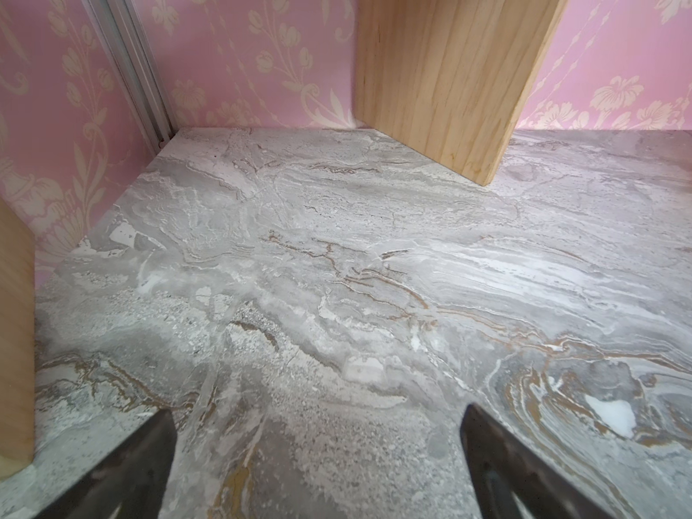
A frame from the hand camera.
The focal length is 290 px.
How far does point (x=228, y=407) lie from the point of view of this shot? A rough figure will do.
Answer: 16 cm
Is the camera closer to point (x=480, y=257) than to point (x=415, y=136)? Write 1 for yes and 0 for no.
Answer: 1
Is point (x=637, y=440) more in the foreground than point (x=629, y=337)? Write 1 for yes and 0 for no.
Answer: 1
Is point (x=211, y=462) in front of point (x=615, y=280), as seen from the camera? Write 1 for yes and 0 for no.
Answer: 1
